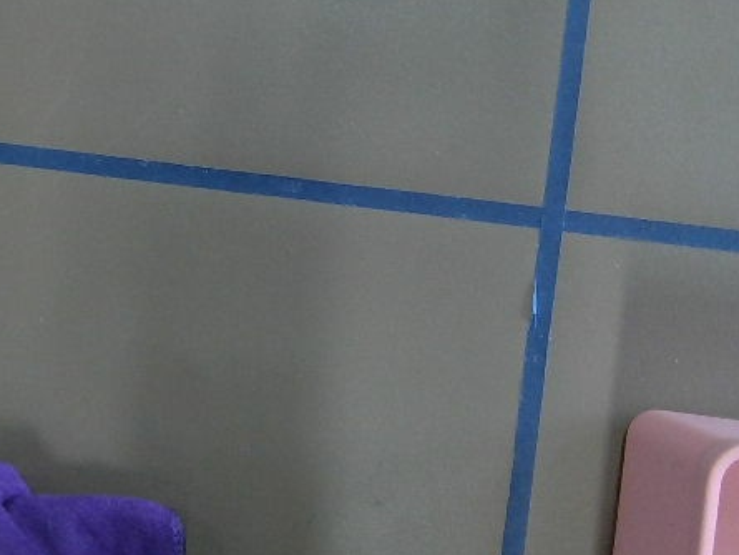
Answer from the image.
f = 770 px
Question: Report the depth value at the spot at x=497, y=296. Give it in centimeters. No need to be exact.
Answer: 36

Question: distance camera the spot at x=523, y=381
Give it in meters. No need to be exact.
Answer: 0.36

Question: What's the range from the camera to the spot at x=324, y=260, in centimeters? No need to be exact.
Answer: 36

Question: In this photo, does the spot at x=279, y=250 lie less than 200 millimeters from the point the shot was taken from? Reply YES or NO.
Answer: NO

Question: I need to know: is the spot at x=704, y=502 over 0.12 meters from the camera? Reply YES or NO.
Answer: YES

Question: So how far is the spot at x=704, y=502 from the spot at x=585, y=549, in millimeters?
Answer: 115

